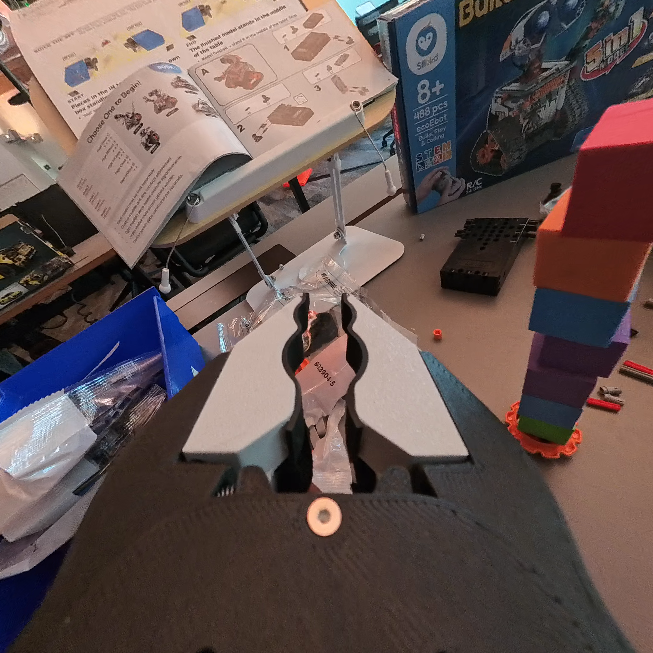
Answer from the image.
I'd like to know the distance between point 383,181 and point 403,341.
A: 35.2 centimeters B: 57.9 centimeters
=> B
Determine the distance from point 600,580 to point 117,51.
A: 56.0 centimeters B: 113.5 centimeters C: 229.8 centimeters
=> A
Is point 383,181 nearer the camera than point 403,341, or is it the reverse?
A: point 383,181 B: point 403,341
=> B
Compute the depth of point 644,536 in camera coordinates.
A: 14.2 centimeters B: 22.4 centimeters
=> A
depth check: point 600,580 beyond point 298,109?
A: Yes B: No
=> B
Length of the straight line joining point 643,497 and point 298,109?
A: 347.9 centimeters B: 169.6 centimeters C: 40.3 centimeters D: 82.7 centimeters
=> C
